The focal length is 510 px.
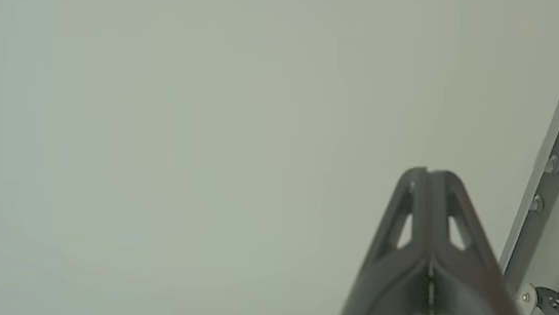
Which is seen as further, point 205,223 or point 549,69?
point 205,223

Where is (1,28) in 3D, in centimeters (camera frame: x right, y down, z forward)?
(-32.8, -15.8, 70.1)

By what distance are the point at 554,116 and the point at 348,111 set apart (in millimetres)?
324

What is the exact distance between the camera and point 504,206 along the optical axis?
815mm

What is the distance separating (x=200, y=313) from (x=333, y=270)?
0.830ft

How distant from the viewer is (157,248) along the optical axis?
0.90 meters

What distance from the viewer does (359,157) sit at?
78.0 cm

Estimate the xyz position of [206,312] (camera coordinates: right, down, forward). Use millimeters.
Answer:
(-123, 279, 979)

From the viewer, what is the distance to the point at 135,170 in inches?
31.89

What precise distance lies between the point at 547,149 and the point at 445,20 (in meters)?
0.29

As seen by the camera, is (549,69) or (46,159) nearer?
(549,69)

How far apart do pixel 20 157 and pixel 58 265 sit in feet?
0.69

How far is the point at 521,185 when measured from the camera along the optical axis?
0.79 meters

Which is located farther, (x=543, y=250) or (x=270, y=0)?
(x=543, y=250)

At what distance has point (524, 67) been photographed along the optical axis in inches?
26.52

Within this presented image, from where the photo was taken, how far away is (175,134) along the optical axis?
30.53 inches

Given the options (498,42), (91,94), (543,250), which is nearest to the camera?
(498,42)

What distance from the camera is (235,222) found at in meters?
0.86

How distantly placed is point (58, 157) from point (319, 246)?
40.8cm

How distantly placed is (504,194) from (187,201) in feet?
1.68

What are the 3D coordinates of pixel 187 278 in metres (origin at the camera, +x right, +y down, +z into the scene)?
(-0.149, 0.205, 0.931)

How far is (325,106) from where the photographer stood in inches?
28.98

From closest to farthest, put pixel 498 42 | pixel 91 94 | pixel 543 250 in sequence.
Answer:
pixel 498 42
pixel 91 94
pixel 543 250
